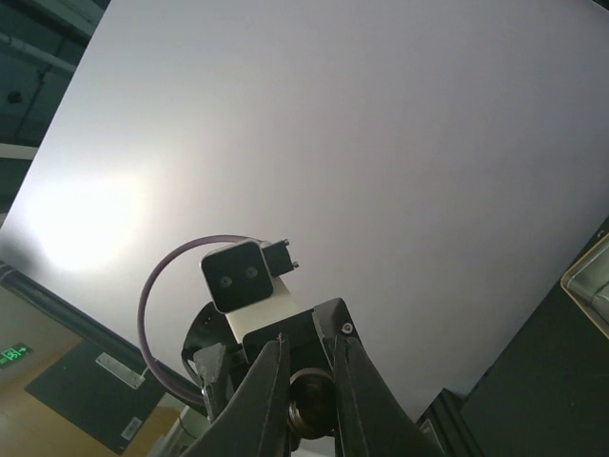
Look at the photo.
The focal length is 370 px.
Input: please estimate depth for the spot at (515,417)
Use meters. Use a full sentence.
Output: The camera sees the spot at (515,417) at a depth of 0.54 m.
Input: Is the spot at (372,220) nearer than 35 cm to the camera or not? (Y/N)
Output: N
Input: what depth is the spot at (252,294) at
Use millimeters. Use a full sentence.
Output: In this image, the depth of the spot at (252,294) is roughly 253 mm.
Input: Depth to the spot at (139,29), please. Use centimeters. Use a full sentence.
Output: The camera sees the spot at (139,29) at a depth of 69 cm.
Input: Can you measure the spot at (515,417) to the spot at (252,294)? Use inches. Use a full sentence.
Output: The actual distance between the spot at (515,417) and the spot at (252,294) is close to 20 in.
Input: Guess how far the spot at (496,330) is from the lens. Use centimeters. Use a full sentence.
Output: Along the camera's viewing axis, the spot at (496,330) is 71 cm out.
